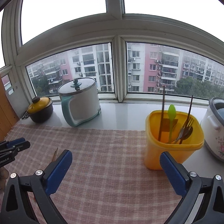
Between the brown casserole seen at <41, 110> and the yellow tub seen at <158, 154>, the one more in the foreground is the yellow tub.
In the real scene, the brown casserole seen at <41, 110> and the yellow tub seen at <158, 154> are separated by 522 mm, point to point.
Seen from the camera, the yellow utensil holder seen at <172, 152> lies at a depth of 175 mm.
